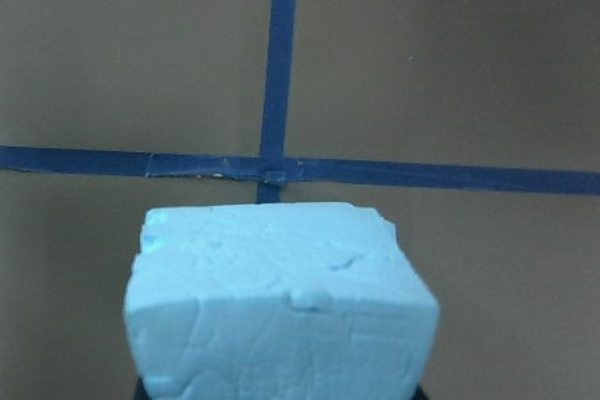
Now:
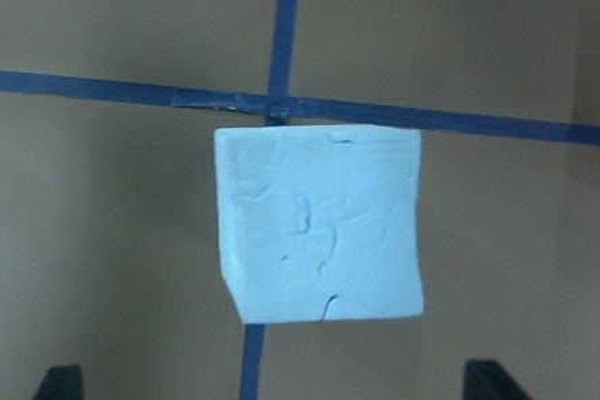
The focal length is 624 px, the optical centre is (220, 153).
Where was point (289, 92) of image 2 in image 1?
[286, 153]
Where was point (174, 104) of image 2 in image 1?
[148, 174]
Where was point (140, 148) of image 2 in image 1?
[110, 229]
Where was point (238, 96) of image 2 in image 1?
[225, 160]
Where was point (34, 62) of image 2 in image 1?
out of view
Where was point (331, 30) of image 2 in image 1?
[331, 77]
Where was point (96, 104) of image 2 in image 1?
[54, 178]
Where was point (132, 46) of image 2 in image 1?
[95, 107]
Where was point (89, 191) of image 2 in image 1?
[50, 283]
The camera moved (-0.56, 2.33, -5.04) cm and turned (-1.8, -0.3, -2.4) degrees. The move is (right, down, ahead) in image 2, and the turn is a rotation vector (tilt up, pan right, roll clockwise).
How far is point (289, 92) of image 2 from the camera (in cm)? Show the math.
In image 1: (286, 153)
Lens distortion: small
Corrected for the turn = (286, 153) rotated by (1.8, 0.3, 2.4) degrees = (290, 136)
Parallax in y = 136 − 92 = 44 px
Pixels from centre = 136 − 153 = -17 px
Depth = (focal length × move down − pixels from centre × move ahead) ÷ parallax = (624 × 2.33 − (-17) × (-5.04)) ÷ 44 = (1453.92 − 85.68) ÷ 44 = 1368.24 ÷ 44 = 31.1 cm
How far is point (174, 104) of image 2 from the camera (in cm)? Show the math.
In image 1: (148, 174)
Lens distortion: small
Corrected for the turn = (148, 174) rotated by (1.8, 0.3, 2.4) degrees = (151, 151)
Parallax in y = 151 − 104 = 47 px
Pixels from centre = 151 − 153 = -2 px
Depth = (focal length × move down − pixels from centre × move ahead) ÷ parallax = (624 × 2.33 − (-2) × (-5.04)) ÷ 47 = (1453.92 − 10.08) ÷ 47 = 1443.84 ÷ 47 = 30.7 cm
